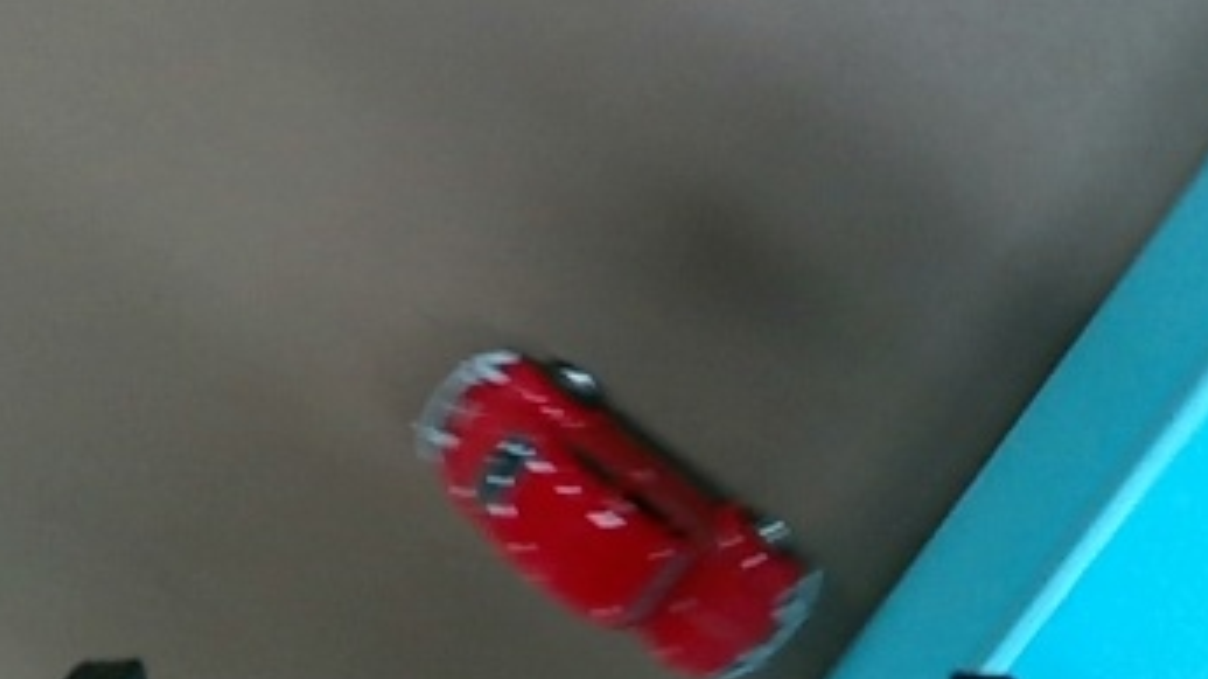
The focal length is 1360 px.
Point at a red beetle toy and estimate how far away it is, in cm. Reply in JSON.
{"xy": [582, 502], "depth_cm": 35.5}
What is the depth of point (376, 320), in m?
0.397
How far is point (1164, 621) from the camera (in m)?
0.391
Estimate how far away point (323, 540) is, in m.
0.415
